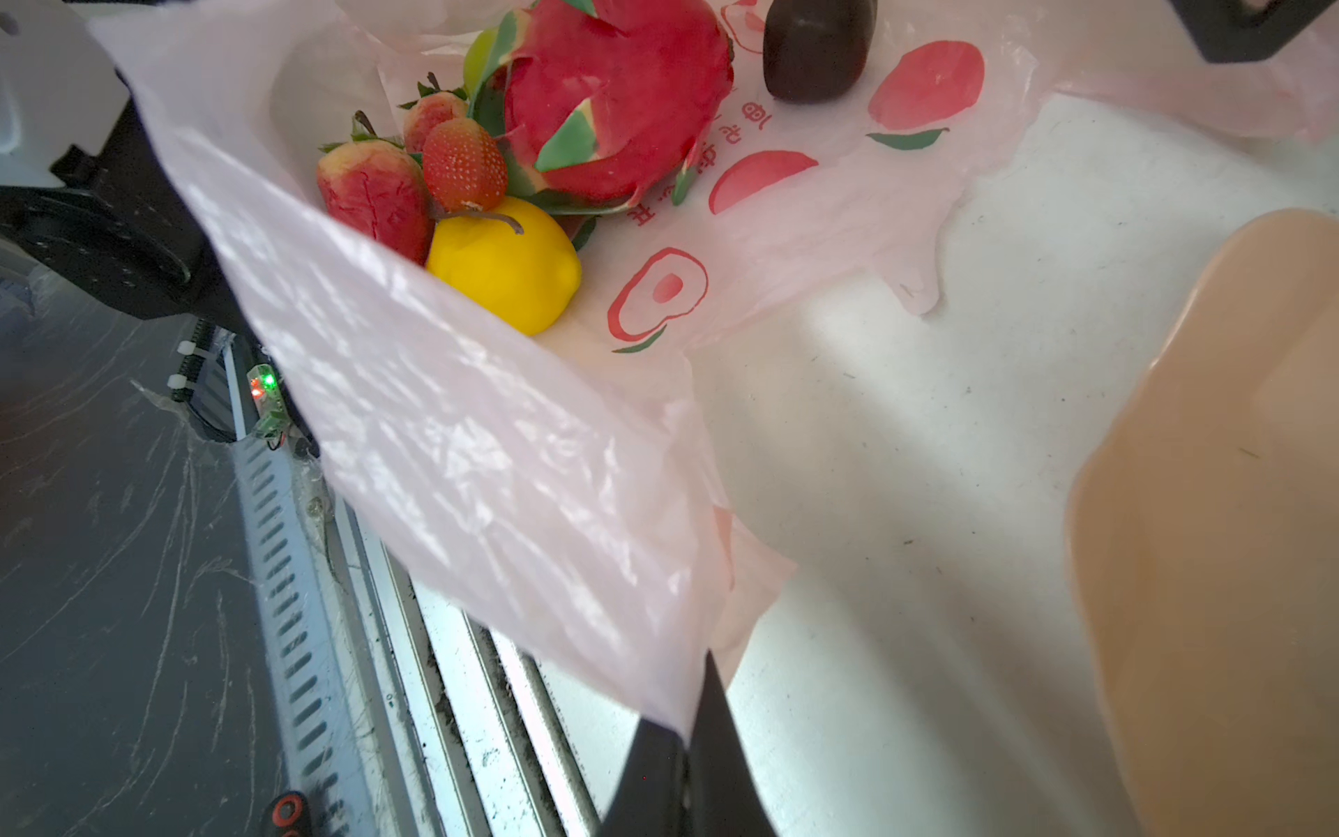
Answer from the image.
Question: Ranked by vertical place in the image, with rank 1 nearest the top edge, which of the red-and-green dragon fruit near (x=616, y=77) or the lemon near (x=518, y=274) has the higher-numbered rank?
Answer: the lemon

Question: To slide the strawberry near (x=462, y=158) to the horizontal centre of the photo, which way should it move, right or left?
Answer: right

